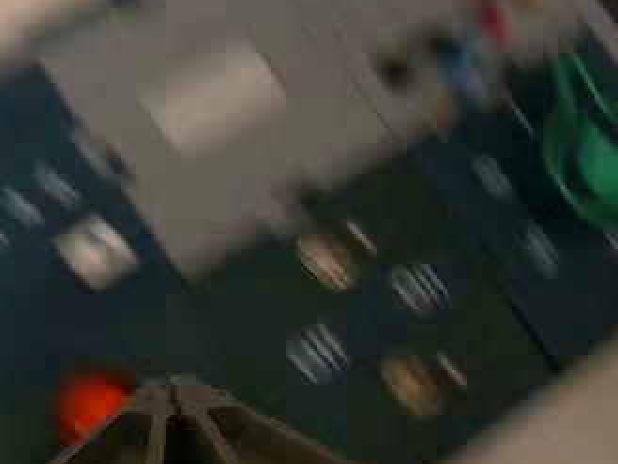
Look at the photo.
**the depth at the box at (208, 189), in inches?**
12.0 inches

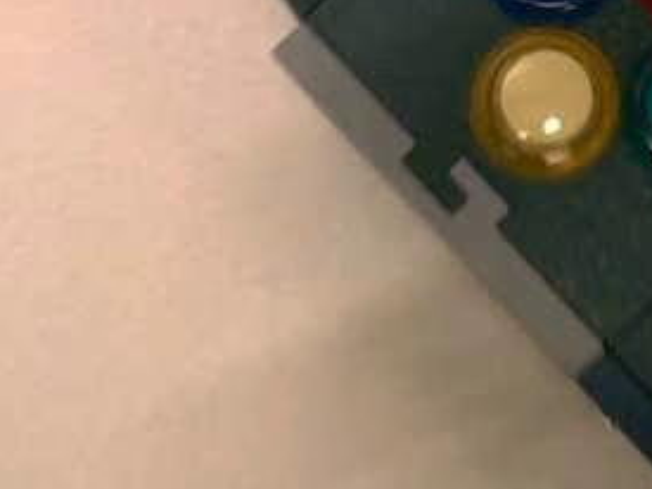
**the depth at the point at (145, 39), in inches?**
10.9 inches

